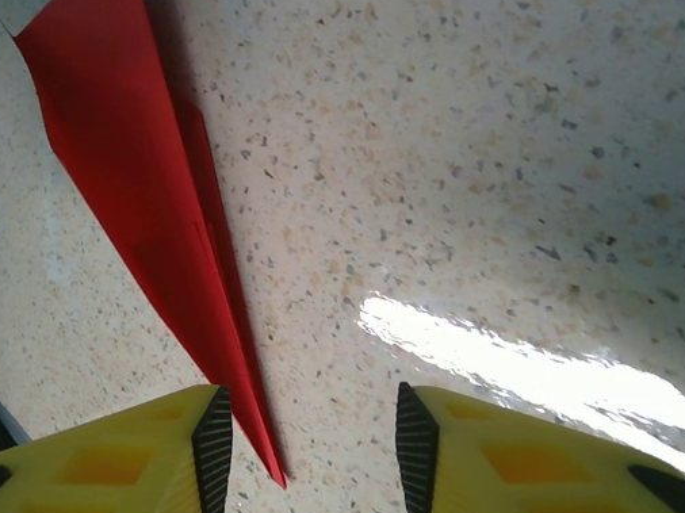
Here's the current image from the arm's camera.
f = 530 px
<question>Gripper-to-red paper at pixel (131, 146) alignment offset, please. I need it in meters. Answer in a sentence.</question>
<answer>Slide 0.066 m left and 0.008 m up.</answer>
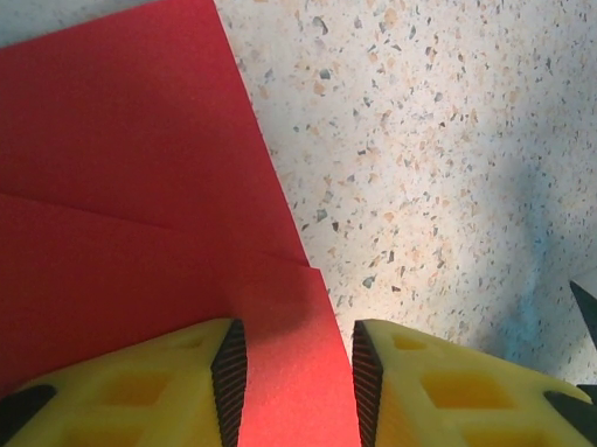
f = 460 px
<question>Gripper-to-red paper at pixel (118, 116) alignment offset, please. I need it in meters. Answer in a sentence.</question>
<answer>Slide 0.029 m left and 0.048 m up.</answer>
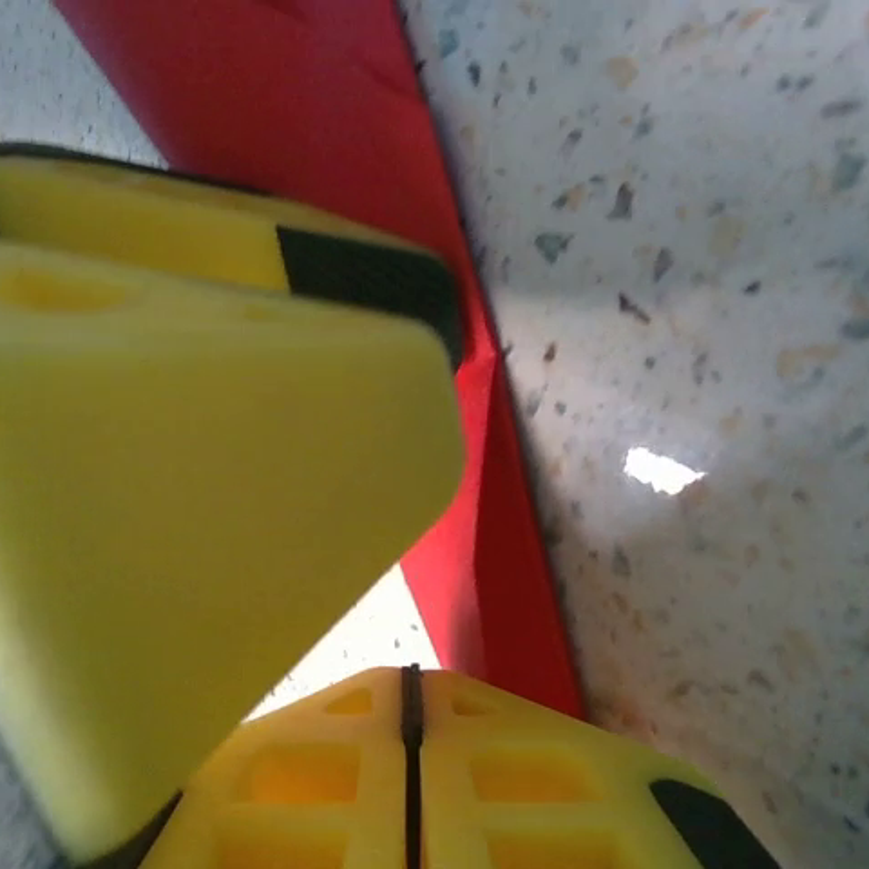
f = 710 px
<question>Gripper-to-red paper at pixel (288, 98) alignment offset, please. I need it in meters. Answer in a sentence.</question>
<answer>Slide 0.018 m left and 0.072 m up.</answer>
